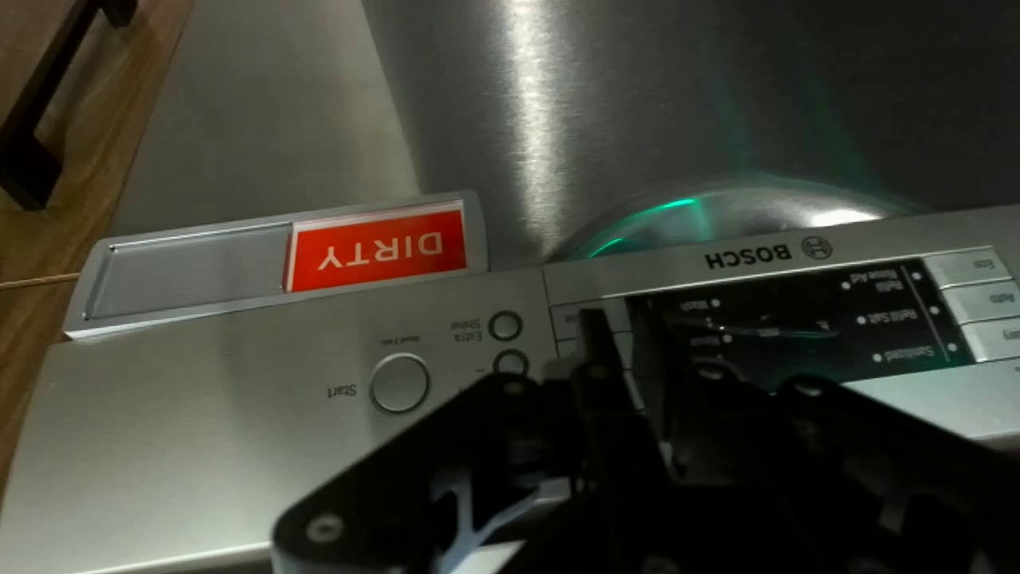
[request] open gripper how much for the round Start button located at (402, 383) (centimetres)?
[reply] 2.2 centimeters
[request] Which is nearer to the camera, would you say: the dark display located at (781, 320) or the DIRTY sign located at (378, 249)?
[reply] the dark display
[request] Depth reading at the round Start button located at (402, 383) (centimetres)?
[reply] 21.4 centimeters
